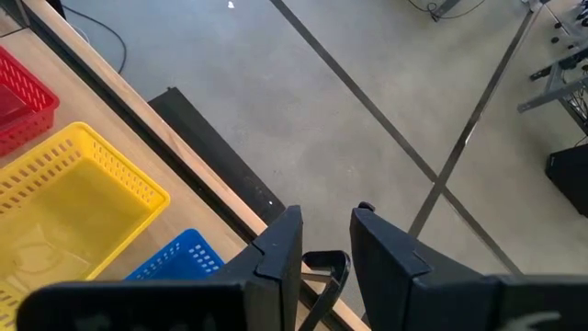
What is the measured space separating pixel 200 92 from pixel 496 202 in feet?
6.974

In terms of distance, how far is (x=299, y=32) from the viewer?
5.683ft

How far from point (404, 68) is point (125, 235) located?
7.072ft

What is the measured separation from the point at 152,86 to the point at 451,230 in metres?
1.821

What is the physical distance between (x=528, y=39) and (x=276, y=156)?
11.738ft

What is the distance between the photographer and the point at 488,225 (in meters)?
2.012

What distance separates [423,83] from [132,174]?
7.302ft

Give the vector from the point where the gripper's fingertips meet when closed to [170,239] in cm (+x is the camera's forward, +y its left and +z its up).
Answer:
(22.9, 15.7, -6.4)

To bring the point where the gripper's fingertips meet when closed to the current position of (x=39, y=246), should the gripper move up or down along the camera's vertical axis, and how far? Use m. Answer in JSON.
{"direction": "down", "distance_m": 0.058}

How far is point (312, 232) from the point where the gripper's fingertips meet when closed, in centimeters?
131.0

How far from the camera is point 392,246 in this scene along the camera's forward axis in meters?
0.073

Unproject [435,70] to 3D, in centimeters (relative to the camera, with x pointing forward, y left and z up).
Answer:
(227.7, -105.7, 74.4)

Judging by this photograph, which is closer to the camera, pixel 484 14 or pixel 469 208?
pixel 469 208

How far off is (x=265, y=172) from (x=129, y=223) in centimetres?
104.8

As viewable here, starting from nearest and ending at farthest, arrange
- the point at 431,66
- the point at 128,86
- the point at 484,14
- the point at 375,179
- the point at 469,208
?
1. the point at 128,86
2. the point at 375,179
3. the point at 469,208
4. the point at 431,66
5. the point at 484,14

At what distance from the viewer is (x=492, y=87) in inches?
103.34

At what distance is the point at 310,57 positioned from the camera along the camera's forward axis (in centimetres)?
170.7

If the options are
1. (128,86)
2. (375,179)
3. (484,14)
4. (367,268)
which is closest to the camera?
(367,268)

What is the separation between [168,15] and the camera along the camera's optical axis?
4.535 feet

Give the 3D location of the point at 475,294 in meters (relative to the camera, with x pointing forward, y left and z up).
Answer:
(0.043, -0.026, -0.019)

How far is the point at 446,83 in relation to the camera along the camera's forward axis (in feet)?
7.521

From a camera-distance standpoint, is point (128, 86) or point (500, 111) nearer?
point (128, 86)

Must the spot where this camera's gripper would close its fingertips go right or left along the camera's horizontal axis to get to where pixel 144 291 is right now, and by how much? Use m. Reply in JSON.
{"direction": "left", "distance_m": 0.028}

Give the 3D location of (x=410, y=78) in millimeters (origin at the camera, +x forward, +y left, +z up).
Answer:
(2089, -786, 623)

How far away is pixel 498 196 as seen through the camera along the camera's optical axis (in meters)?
2.174

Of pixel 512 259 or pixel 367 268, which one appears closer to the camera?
pixel 367 268

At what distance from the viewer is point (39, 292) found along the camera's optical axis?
0.034 m
